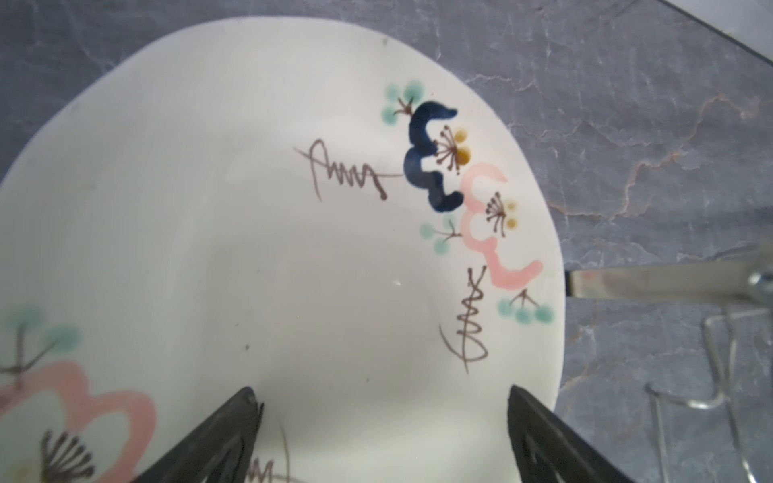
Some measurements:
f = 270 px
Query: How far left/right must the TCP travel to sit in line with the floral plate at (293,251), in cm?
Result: left: 3.5
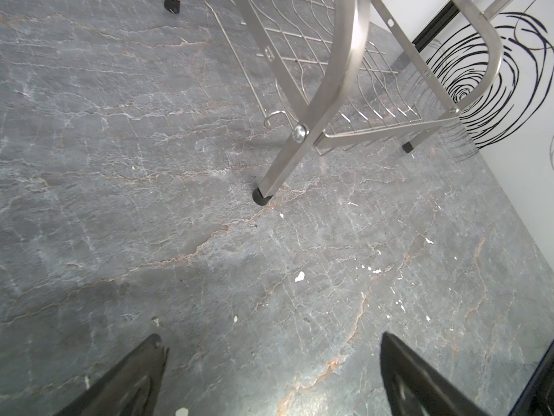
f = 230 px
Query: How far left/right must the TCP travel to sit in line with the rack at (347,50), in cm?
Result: right: 3.7
